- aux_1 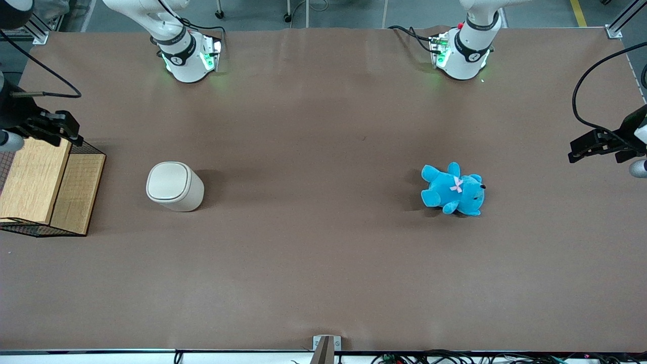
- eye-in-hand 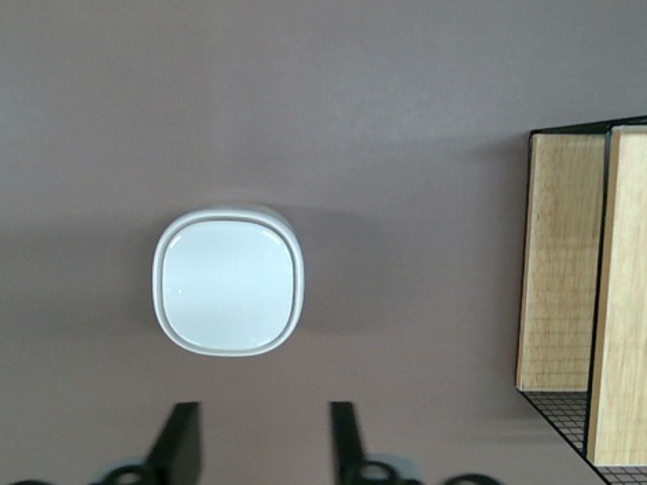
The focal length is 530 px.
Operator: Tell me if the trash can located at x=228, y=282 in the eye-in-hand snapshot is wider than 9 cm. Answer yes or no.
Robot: yes
